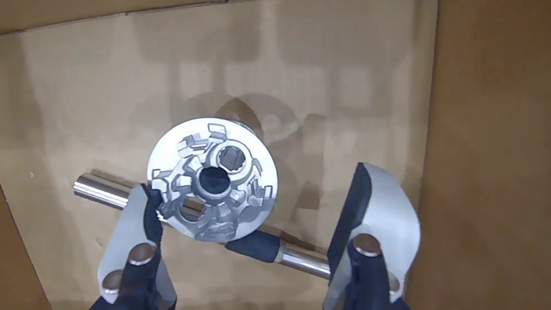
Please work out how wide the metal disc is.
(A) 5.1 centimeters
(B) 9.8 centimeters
(A)

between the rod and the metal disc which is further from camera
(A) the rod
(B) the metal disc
(A)

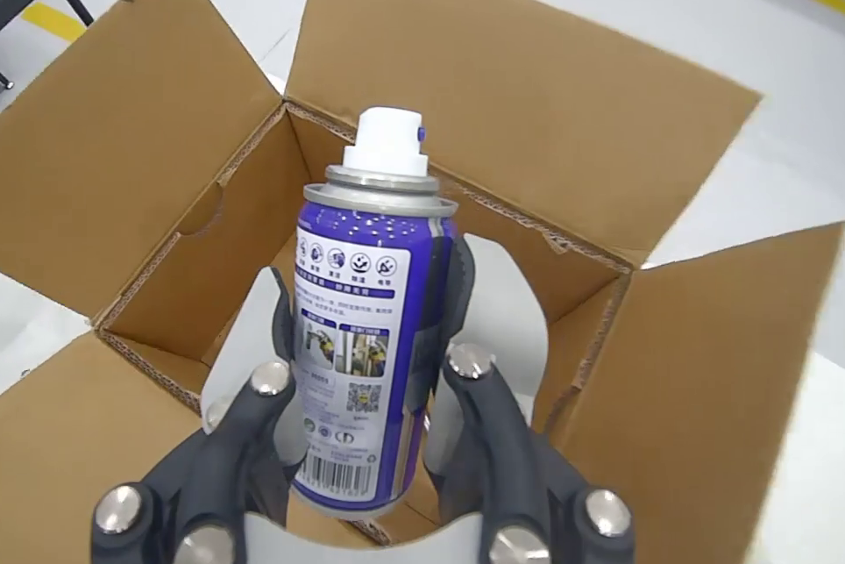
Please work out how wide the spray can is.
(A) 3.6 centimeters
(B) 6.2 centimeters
(A)

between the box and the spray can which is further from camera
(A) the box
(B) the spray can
(A)

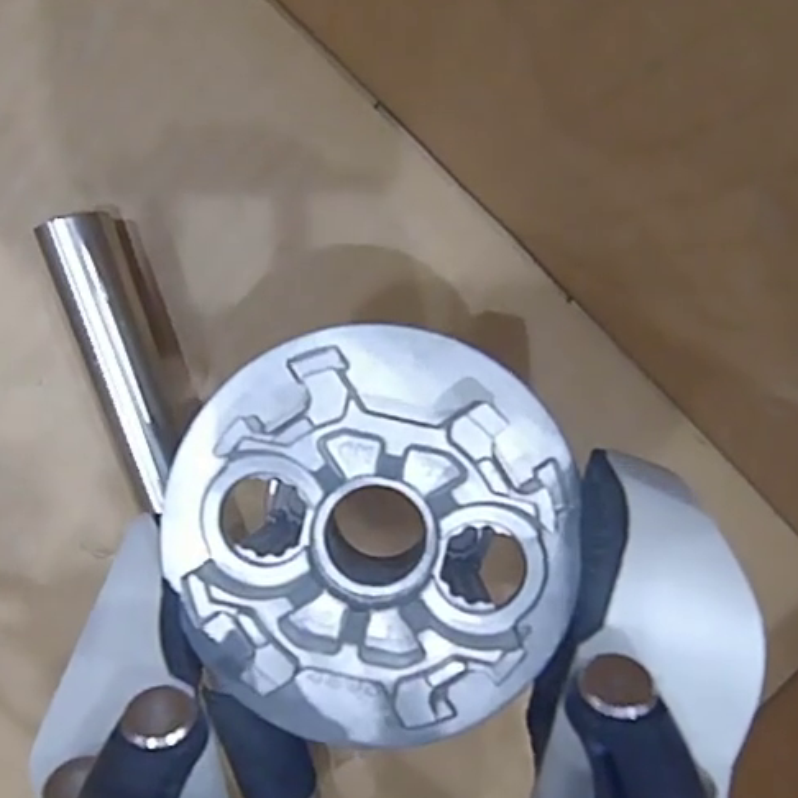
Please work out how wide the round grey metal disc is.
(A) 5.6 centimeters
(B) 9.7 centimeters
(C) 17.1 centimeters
(A)

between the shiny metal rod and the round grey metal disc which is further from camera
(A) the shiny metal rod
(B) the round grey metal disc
(A)

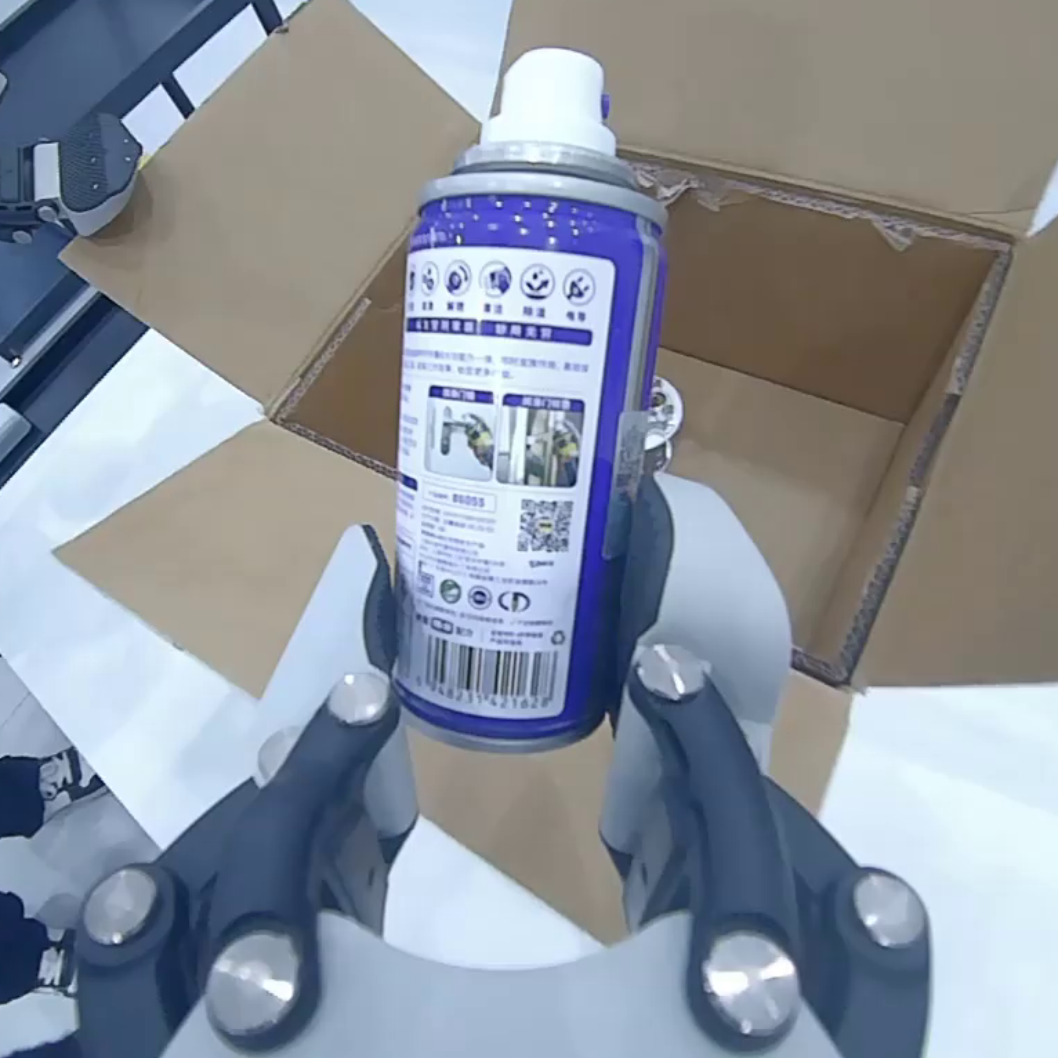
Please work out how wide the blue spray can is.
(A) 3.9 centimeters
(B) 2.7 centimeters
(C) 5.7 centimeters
(A)

